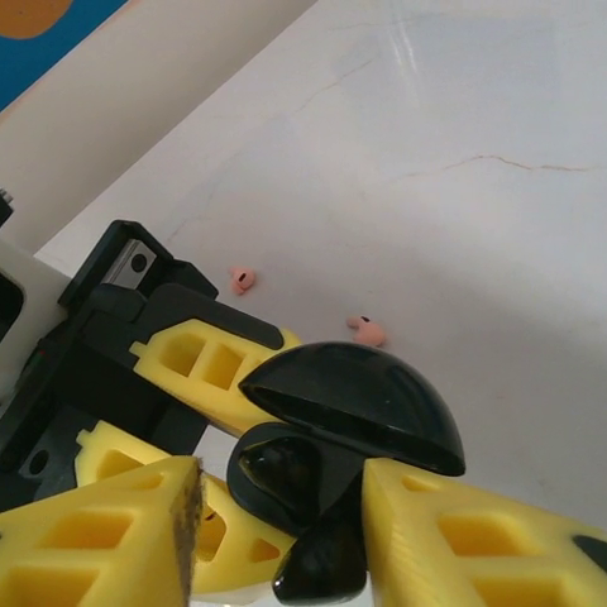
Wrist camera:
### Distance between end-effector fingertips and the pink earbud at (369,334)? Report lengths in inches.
8.2

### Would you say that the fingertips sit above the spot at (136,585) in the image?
yes

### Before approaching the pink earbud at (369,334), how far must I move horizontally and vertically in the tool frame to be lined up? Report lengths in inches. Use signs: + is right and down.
(2.1, 3.0)

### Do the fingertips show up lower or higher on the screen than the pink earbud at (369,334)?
lower

